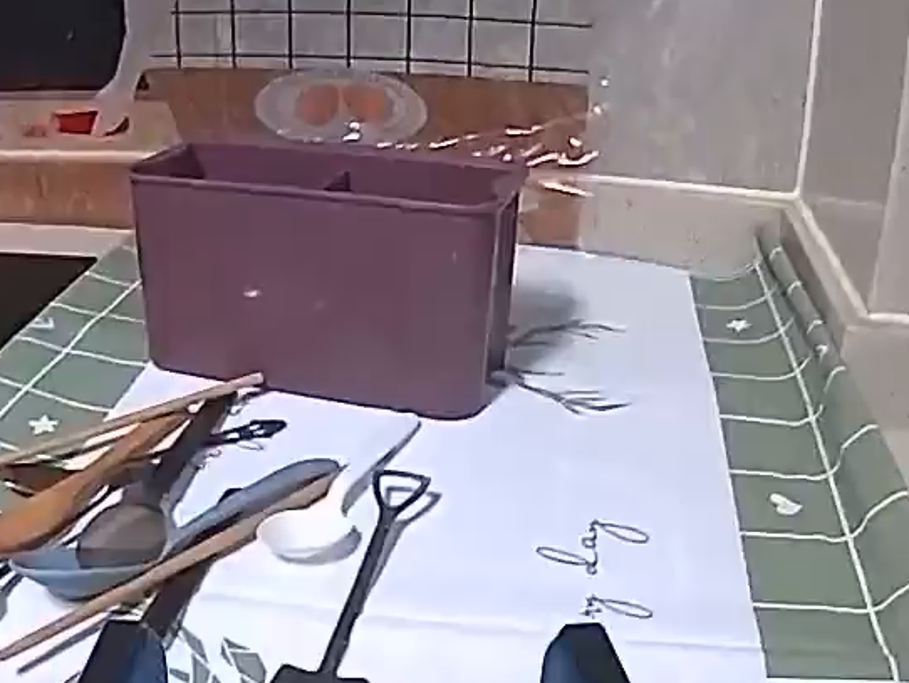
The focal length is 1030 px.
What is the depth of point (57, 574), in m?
0.37
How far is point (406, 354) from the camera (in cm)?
48.5
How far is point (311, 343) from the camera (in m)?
0.50
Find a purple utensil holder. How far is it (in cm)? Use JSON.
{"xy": [324, 269], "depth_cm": 47.9}
